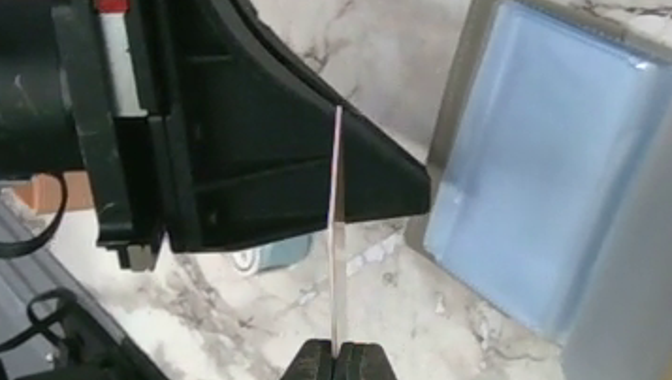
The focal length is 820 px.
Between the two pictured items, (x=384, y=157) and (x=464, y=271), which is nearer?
(x=384, y=157)

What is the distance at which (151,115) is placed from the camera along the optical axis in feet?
0.761

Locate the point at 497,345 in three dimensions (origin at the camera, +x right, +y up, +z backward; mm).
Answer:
(60, -58, -296)

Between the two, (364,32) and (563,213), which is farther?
(364,32)

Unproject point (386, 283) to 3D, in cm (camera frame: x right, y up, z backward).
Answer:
(2.2, -3.9, -34.1)

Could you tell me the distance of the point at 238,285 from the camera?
0.432 meters

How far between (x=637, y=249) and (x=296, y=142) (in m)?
0.108

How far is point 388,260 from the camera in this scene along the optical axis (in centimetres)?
33.9

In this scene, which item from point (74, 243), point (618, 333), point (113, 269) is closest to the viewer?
point (618, 333)

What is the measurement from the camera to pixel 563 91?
0.829 feet

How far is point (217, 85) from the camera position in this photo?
246mm

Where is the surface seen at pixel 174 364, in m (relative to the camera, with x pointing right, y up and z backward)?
(-0.098, -0.107, -0.497)

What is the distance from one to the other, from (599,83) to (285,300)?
20.6 centimetres

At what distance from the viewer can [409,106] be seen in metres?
0.323

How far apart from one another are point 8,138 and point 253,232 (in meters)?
0.077

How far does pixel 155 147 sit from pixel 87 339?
372 mm

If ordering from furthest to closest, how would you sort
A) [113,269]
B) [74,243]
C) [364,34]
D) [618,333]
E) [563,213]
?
[74,243]
[113,269]
[364,34]
[563,213]
[618,333]

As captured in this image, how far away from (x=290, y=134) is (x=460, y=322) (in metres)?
0.106

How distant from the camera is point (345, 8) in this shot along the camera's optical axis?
13.72 inches

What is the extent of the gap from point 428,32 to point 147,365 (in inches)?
12.40

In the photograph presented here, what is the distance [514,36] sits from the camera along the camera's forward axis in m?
0.266

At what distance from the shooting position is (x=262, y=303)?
16.34 inches
